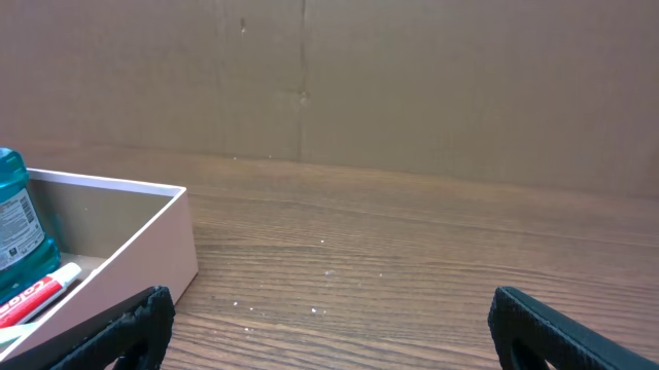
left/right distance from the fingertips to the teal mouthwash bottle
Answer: left: 27.7 cm
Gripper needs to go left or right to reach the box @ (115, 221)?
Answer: left
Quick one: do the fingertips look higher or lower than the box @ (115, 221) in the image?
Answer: lower
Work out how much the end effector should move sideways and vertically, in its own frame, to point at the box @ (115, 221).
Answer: left: 21.5 cm / down: 10.3 cm
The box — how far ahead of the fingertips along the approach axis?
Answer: 21.6 cm
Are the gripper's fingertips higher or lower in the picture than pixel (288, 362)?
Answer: higher
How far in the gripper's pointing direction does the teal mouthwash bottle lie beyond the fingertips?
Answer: 17.9 cm
